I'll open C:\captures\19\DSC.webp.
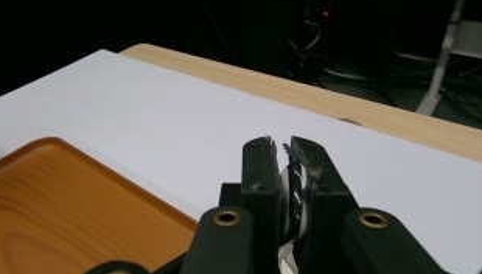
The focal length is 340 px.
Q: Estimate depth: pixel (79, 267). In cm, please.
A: Roughly 31.1 centimetres.
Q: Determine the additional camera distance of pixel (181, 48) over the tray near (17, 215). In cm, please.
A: by 120.9 centimetres
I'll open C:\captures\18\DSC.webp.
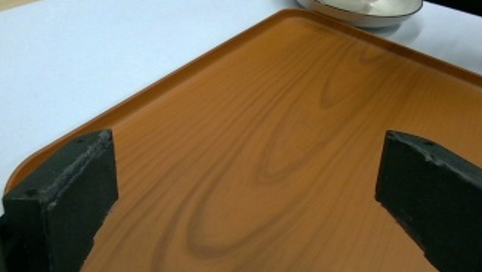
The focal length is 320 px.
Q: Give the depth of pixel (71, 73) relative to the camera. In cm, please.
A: Maybe 27.6 centimetres.
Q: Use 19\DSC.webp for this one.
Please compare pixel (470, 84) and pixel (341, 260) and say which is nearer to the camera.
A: pixel (341, 260)
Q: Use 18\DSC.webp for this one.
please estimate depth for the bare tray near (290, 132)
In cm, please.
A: It's 25.5 centimetres away.
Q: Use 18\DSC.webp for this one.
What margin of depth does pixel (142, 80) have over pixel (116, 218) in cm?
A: Pixel (142, 80) is farther by 9.7 centimetres.
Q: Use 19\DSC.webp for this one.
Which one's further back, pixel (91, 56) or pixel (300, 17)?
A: Pixel (300, 17) lies farther out.
